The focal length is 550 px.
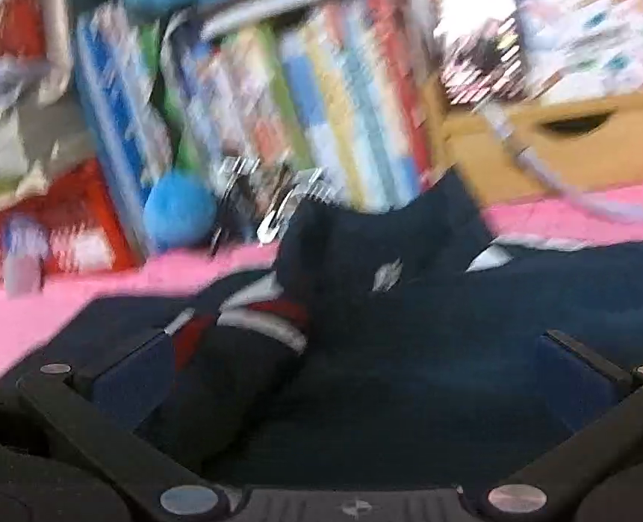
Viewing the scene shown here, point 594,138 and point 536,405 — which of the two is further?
point 594,138

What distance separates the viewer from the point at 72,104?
1.885ft

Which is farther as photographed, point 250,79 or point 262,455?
point 250,79

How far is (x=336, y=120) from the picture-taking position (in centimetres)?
54.0

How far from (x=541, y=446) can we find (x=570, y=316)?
8.2cm

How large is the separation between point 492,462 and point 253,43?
1.427 feet

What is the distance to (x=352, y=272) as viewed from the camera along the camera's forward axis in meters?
0.448

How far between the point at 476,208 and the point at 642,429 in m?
0.340

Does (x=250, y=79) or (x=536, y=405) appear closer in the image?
(x=536, y=405)

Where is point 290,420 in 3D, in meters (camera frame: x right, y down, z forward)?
(-0.017, 0.084, 0.290)

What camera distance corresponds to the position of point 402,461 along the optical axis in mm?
251

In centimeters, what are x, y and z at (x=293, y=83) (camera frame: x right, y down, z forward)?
(-2.9, -17.5, 54.0)

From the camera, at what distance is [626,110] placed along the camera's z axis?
1.324 ft

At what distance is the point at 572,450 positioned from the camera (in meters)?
0.066

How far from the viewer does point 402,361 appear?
0.297 meters

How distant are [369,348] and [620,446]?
24.7cm

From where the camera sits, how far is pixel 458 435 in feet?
0.834

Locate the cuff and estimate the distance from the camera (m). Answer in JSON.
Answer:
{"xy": [261, 319], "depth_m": 0.330}
